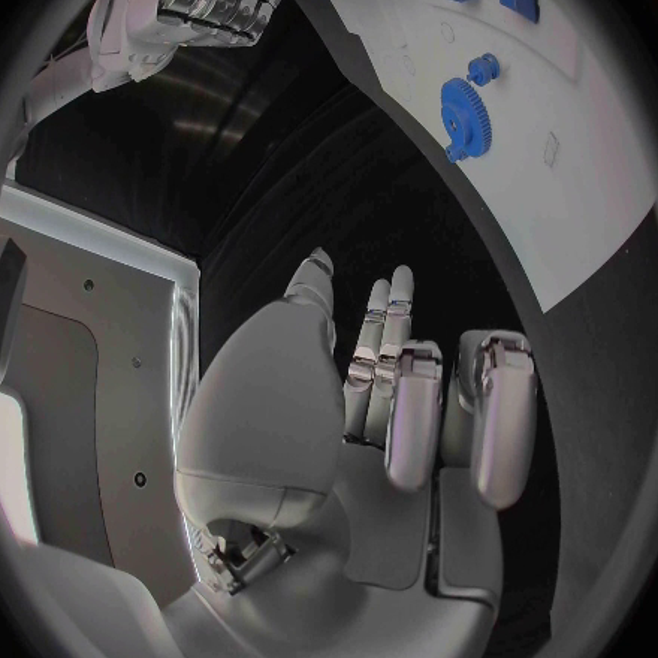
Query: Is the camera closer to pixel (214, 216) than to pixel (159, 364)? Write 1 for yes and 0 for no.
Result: 0
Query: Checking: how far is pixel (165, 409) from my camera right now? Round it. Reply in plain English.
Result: Relative to the camera, pixel (165, 409) sits at a depth of 93 cm.
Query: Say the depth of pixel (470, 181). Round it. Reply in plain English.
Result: As far as I can tell, pixel (470, 181) is 18 cm from the camera.
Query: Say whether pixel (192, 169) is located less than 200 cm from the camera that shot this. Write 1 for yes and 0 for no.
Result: 1
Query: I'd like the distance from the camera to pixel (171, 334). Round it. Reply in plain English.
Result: Looking through the camera, pixel (171, 334) is about 107 cm away.
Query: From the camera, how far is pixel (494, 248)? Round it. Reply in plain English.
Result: Along the camera's viewing axis, pixel (494, 248) is 20 cm out.
